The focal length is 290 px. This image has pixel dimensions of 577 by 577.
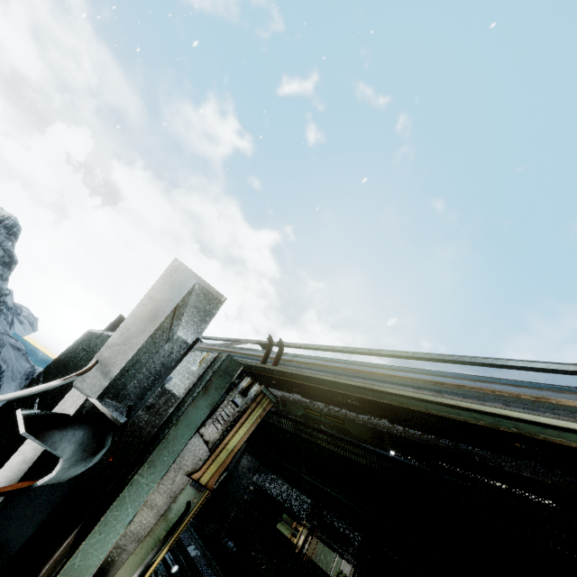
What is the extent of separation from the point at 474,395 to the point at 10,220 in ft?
55.0

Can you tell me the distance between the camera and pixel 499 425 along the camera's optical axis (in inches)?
35.1

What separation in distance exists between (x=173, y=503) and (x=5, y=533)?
40.9 inches

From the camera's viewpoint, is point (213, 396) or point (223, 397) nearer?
point (213, 396)

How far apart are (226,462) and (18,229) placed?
51.5ft

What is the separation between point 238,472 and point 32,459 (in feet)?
39.2

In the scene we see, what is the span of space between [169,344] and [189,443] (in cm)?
78

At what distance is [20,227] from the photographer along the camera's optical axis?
40.4ft

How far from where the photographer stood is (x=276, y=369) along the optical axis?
5.57ft

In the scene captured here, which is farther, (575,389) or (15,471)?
(15,471)

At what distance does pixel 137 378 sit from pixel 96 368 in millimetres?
878

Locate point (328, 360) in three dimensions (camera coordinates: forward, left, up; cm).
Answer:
(219, -30, -54)

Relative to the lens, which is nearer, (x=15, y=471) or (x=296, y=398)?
(x=15, y=471)

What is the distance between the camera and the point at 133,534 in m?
1.56

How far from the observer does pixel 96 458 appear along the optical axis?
1.60m

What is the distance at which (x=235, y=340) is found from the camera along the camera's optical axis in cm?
464

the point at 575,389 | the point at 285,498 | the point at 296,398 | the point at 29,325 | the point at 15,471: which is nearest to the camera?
the point at 575,389

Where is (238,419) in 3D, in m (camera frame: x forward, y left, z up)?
(1.75, 0.30, -0.80)

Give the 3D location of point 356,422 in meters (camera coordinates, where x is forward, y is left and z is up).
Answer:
(6.55, -1.54, -3.04)

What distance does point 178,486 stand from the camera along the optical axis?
1624 millimetres

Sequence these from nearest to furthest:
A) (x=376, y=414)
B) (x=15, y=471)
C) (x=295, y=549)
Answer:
(x=15, y=471), (x=376, y=414), (x=295, y=549)

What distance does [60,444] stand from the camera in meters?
1.31

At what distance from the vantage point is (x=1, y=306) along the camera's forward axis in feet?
36.4
